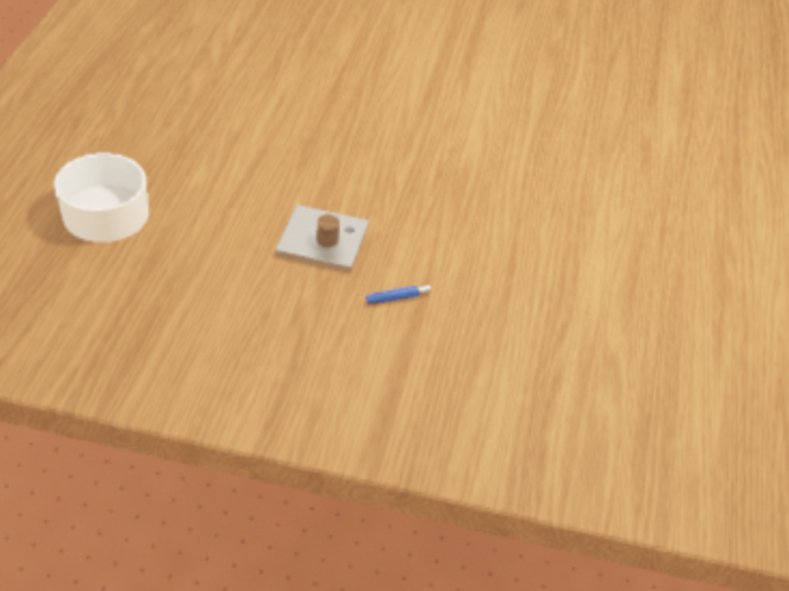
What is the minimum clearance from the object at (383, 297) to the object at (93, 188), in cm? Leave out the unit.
19.2
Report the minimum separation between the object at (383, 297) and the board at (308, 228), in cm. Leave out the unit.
3.1
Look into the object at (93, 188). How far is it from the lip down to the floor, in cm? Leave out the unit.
3.1
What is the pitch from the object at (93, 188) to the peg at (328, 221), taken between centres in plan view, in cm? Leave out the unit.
18.0
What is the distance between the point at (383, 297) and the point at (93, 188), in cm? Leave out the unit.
26.2
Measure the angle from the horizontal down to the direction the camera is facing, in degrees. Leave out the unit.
46
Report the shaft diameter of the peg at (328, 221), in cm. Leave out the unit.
1.8
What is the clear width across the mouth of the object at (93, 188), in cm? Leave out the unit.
6.5
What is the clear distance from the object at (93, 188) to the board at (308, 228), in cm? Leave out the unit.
11.0
